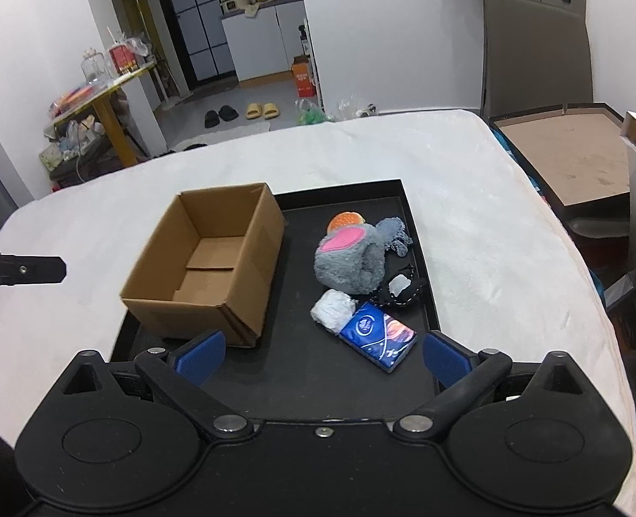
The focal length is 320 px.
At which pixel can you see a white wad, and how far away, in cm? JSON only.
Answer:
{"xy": [333, 309], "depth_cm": 36.2}

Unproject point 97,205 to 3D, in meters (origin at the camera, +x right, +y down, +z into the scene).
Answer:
(-0.643, -0.154, 0.756)

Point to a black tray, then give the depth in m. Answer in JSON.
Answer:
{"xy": [316, 379], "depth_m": 0.338}

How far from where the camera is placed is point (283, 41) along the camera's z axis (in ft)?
7.497

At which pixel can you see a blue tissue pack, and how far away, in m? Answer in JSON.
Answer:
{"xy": [377, 337], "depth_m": 0.336}

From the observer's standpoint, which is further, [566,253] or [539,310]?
[566,253]

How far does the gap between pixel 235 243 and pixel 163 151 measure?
1878 mm

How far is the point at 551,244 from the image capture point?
0.384m

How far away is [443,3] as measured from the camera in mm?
1119

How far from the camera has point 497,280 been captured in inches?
14.64

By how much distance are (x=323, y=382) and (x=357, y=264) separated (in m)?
0.139

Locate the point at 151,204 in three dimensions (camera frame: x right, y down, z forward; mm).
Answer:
(-397, -128, 678)

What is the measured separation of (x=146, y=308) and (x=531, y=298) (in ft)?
1.562

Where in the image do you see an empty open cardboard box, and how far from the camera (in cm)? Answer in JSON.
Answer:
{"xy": [209, 269], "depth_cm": 46.8}

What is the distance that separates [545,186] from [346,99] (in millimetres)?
1355

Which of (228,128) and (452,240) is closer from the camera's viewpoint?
(452,240)

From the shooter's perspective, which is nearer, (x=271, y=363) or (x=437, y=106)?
(x=271, y=363)

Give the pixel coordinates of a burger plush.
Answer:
(346, 221)

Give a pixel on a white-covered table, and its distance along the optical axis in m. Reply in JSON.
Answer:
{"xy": [485, 196], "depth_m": 0.479}

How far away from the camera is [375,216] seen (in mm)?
491

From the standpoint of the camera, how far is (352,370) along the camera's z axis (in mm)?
338

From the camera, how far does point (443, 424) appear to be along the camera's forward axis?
5.6cm

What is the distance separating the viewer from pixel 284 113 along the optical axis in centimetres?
198.4
